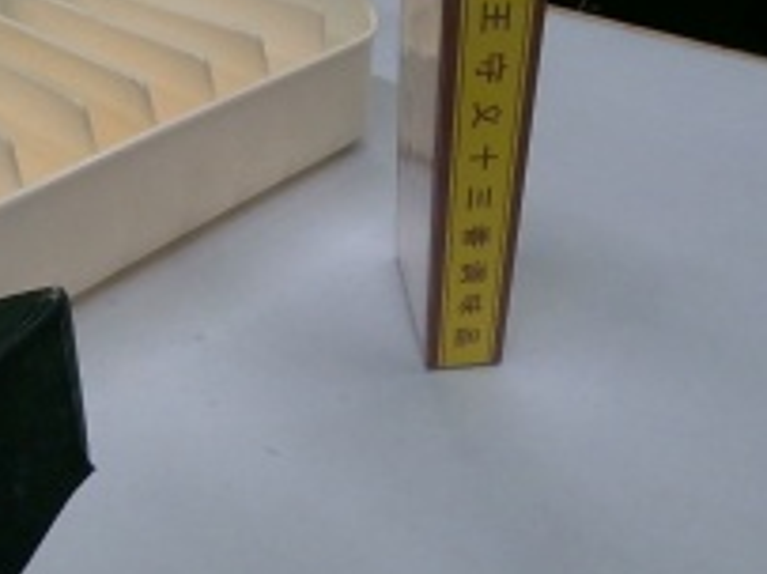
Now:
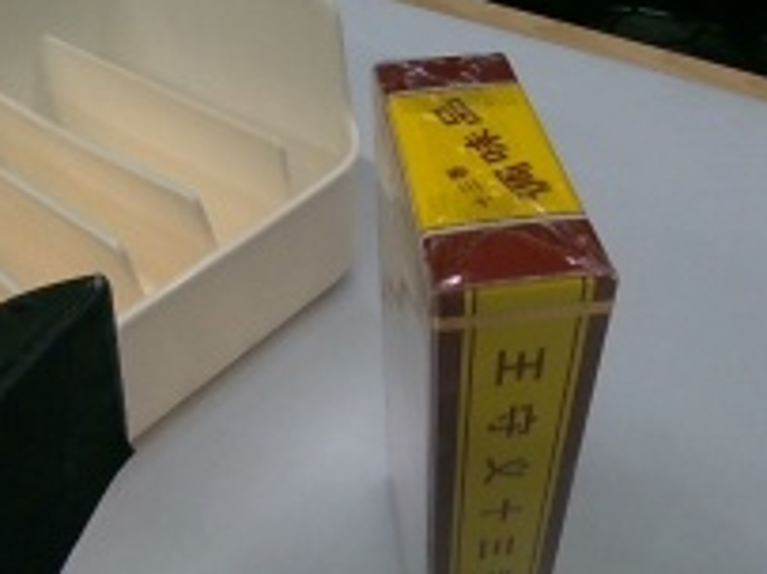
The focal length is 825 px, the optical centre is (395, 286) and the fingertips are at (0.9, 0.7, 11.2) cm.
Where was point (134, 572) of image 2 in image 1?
[198, 306]
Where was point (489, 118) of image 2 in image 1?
out of view
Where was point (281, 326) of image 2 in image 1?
[308, 171]
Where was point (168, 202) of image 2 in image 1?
[227, 47]
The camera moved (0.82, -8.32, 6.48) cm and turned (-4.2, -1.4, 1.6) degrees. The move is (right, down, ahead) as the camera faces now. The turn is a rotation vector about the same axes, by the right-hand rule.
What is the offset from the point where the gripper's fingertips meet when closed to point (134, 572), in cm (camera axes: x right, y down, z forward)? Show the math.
In image 1: (198, 306)
Lens distortion: small
With the camera's turn undone = (198, 306) rotated by (4.2, 1.4, -1.6) degrees = (219, 251)
Disparity in y = 251 - 572 = -321 px
Pixels from centre = 251 - 286 = -35 px
Depth = (focal length * move down - pixels from centre * move ahead) / disparity = (825 * (-8.32) - (-35) * 6.48) / (-321) = (-6864 - (-226.8)) / (-321) = -6637.2 / (-321) = 20.7 cm
Right of the camera = (x - centre x) * depth / focal length = (134 - 395) * 20.7 / 825 = -6.5 cm
Down from the camera = (y - centre y) * depth / focal length = (572 - 286) * 20.7 / 825 = 7.2 cm
Offset = (right, down, depth) - fingertips = (-6.5, 7.2, 20.7) - (0.9, 0.7, 11.2) = (-7.4, 6.5, 9.5) cm
Would closing now pinch that exact spot? no
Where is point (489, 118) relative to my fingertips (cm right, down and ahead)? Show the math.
In image 1: out of view, so can't triangulate
Depth by eye: about 12.7 cm
Right of the camera = (x - centre x) * depth / focal length = (489 - 395) * 12.7 / 825 = 1.4 cm
Down from the camera = (y - centre y) * depth / focal length = (118 - 286) * 12.7 / 825 = -2.6 cm
Offset = (right, down, depth) - fingertips = (1.4, -2.6, 12.7) - (0.9, 0.7, 11.2) = (0.5, -3.3, 1.5) cm
Would closing now pinch that exact spot? no
